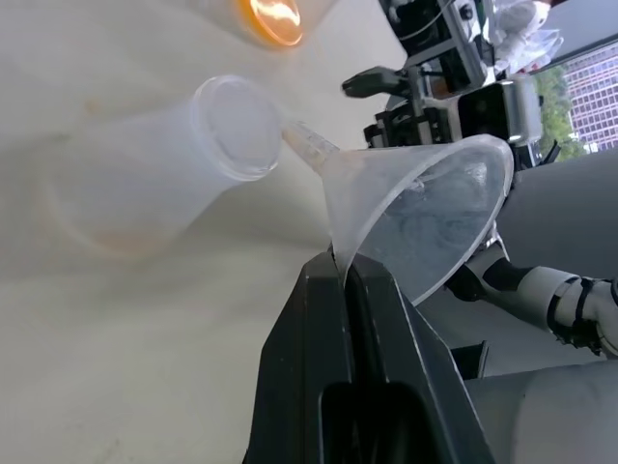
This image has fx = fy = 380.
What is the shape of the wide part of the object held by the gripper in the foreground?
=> Conical
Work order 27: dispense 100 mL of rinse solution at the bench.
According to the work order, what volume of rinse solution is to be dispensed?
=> 100 mL
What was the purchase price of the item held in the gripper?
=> The price cannot be determined from the photograph.
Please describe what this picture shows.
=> A dark gripper holds a translucent funnel near a translucent plastic container above a pale surface, with other robotic equipment and a window in the background.
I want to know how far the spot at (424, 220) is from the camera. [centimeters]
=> 13.2 centimetres.
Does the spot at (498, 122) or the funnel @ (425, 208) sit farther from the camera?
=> The spot at (498, 122).
